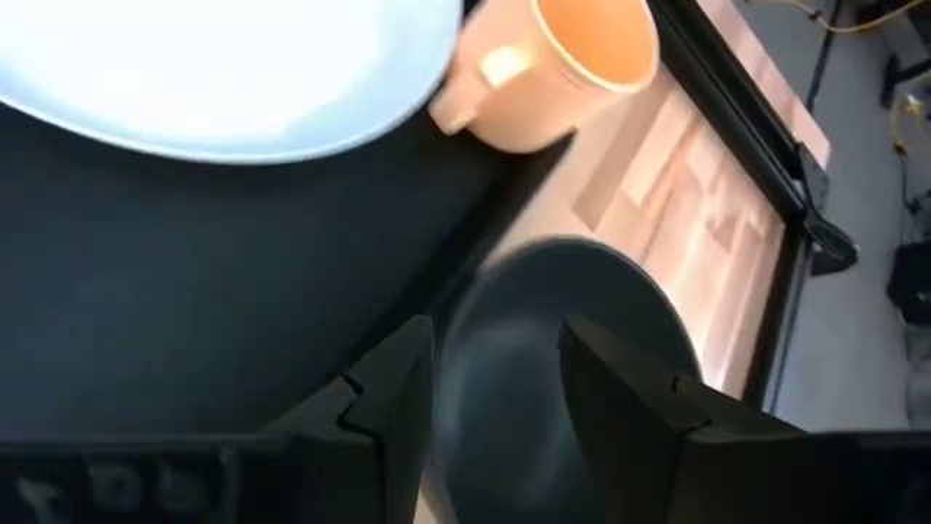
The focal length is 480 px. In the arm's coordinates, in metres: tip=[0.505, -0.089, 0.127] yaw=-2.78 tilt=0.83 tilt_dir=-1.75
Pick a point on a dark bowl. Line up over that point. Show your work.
Dark bowl: pixel (509, 467)
Going straight down, the gripper lands at: (346, 382)
Gap right in the picture ≈ 0.077 m
Gap up in the picture ≈ -0.038 m
Picture right, in the arm's axes = (cos(yaw), sin(yaw)) = (cos(-2.78), sin(-2.78)) = (-0.935, -0.354)
Picture up, in the arm's axes = (-sin(yaw), cos(yaw)) = (0.354, -0.935)
Move = gap right × picture right + gap up × picture up = 0.077 × (-0.935, -0.354) + (-0.038) × (0.354, -0.935) = (-0.085, 0.008) m
Target = tip + move = (0.505, -0.089) + (-0.085, 0.008) = (0.420, -0.081) m
Distance to move = √((-0.085)² + 0.008²) = 0.085 m
Lined up already (within 0.02 m)? 0.085 ≥ 0.02, so no
